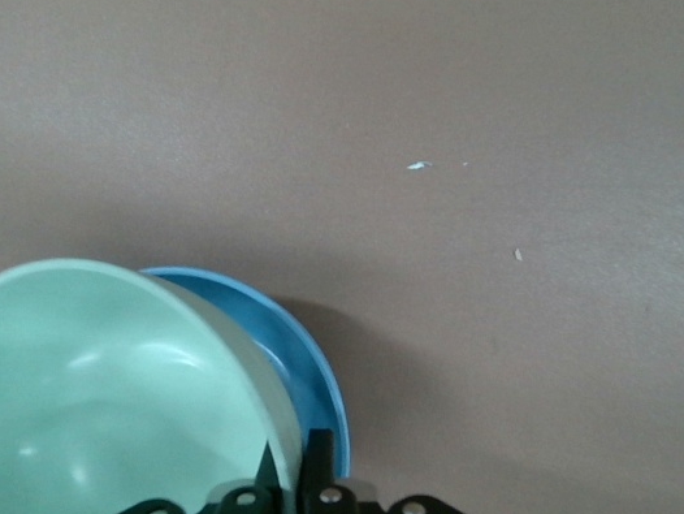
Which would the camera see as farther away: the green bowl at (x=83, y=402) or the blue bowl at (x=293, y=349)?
blue bowl
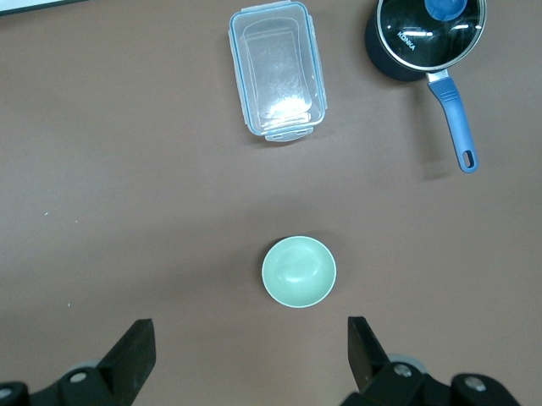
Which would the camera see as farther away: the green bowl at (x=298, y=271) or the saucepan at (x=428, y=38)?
green bowl
